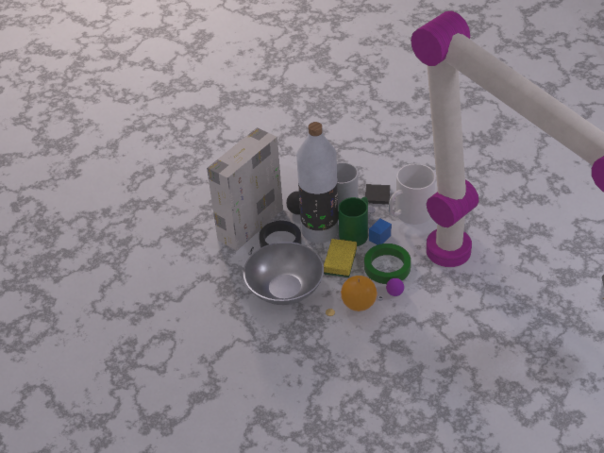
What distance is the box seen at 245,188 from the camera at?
approximately 2.19 m
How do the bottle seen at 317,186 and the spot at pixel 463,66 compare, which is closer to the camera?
the spot at pixel 463,66
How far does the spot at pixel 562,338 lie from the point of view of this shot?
approximately 2.04 m
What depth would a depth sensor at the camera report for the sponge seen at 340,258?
approximately 2.20 m
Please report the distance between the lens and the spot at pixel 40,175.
approximately 2.50 m
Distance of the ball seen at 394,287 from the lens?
approximately 2.12 m
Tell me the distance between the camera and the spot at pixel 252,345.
approximately 2.06 m
